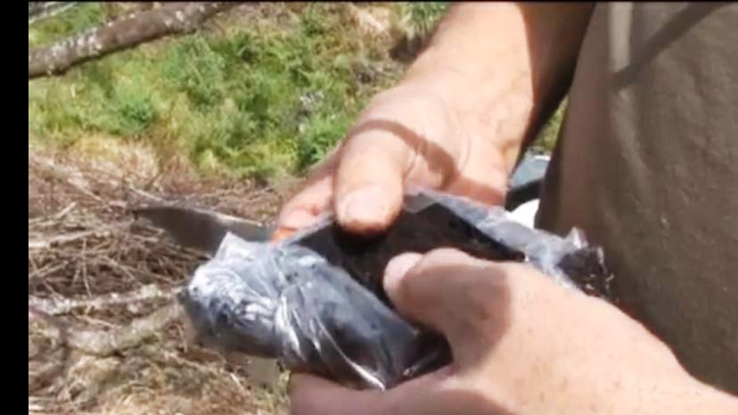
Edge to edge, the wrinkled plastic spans 9 cm.
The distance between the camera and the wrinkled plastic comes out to 98 cm.
